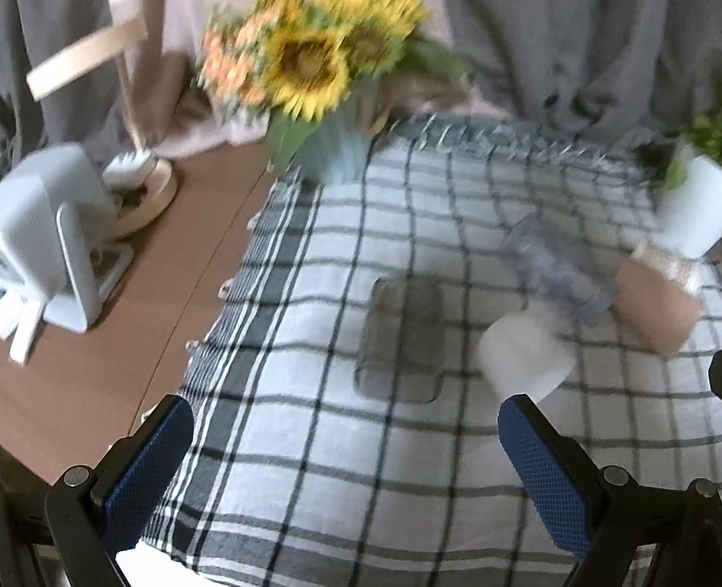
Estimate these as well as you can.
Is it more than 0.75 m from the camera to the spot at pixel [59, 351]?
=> No
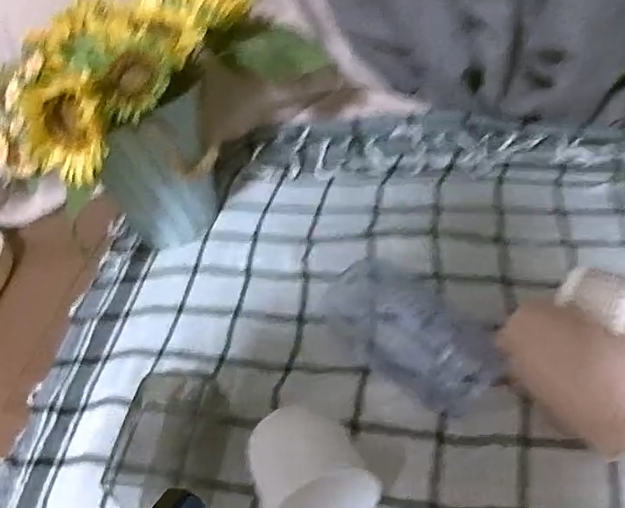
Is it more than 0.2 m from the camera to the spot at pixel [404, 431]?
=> Yes
